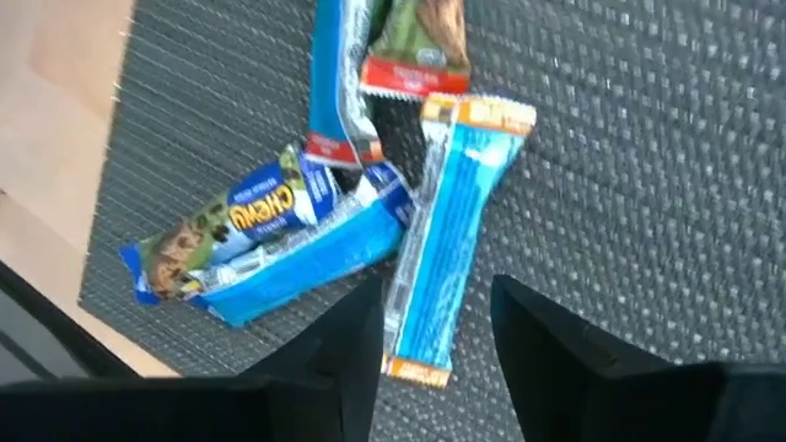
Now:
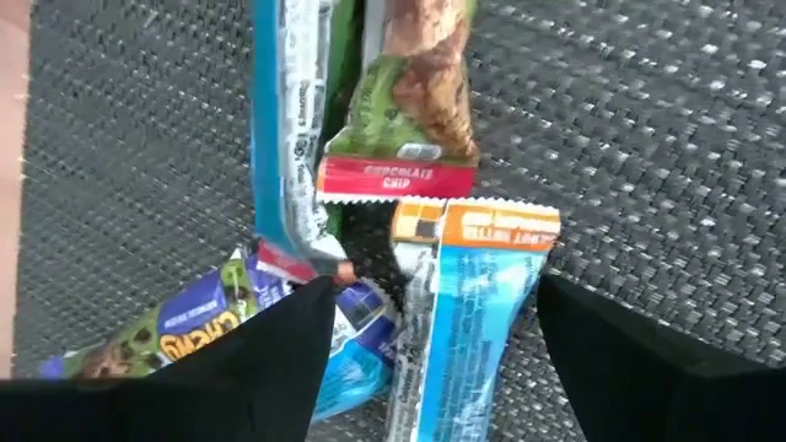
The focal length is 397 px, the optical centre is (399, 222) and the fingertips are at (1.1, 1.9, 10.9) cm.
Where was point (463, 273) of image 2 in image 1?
[467, 141]
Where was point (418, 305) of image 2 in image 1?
[434, 159]
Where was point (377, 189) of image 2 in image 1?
[402, 87]
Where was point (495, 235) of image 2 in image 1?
[491, 120]
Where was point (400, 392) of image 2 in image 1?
[412, 230]
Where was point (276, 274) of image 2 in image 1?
[320, 161]
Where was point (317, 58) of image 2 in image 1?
out of view
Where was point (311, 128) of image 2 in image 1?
[360, 40]
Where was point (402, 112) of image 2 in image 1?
[421, 26]
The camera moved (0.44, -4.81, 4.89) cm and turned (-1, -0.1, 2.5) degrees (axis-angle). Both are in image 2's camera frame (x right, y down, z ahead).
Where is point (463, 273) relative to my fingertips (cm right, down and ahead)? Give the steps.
Match in image 1: (467, 141)
Lens distortion: small
Corrected for the turn = (467, 141) rotated by (1, 0.1, -2.5) degrees = (464, 131)
Disparity in y = 131 - 273 = -142 px
Pixels from centre = 131 - 222 = -91 px
Depth = (focal length · move down - pixels from centre · move ahead) / disparity = (397 · (-4.81) - (-91) · 4.89) / (-142) = (-1909.57 - (-444.99)) / (-142) = -1464.58 / (-142) = 10.3 cm
Right of the camera = (x - centre x) · depth / focal length = (463 - 399) · 10.3 / 397 = 1.7 cm
Down from the camera = (y - centre y) · depth / focal length = (273 - 222) · 10.3 / 397 = 1.3 cm
Offset = (right, down, depth) - fingertips = (1.7, 1.3, 10.3) - (1.1, 1.9, 10.9) = (0.6, -0.6, -0.6) cm
Is that point where the fingertips would close? yes
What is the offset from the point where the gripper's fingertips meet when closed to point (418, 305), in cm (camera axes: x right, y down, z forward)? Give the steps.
Match in image 1: (434, 159)
Lens distortion: small
Corrected for the turn = (434, 159) rotated by (1, 0.1, -2.5) degrees = (432, 150)
Disparity in y = 150 - 305 = -155 px
Pixels from centre = 150 - 222 = -72 px
Depth = (focal length · move down - pixels from centre · move ahead) / disparity = (397 · (-4.81) - (-72) · 4.89) / (-155) = (-1909.57 - (-352.08)) / (-155) = -1557.49 / (-155) = 10.0 cm
Right of the camera = (x - centre x) · depth / focal length = (418 - 399) · 10.0 / 397 = 0.5 cm
Down from the camera = (y - centre y) · depth / focal length = (305 - 222) · 10.0 / 397 = 2.1 cm
Offset = (right, down, depth) - fingertips = (0.5, 2.1, 10.0) - (1.1, 1.9, 10.9) = (-0.6, 0.2, -0.9) cm
Is that point where the fingertips would close? yes
